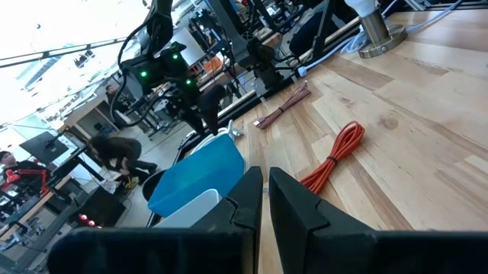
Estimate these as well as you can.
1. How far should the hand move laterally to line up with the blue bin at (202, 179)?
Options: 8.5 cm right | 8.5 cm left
8.5 cm left
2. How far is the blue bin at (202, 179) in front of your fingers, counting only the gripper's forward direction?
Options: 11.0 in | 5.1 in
11.0 in
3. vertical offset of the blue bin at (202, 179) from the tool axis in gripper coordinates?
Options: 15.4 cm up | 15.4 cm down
15.4 cm down
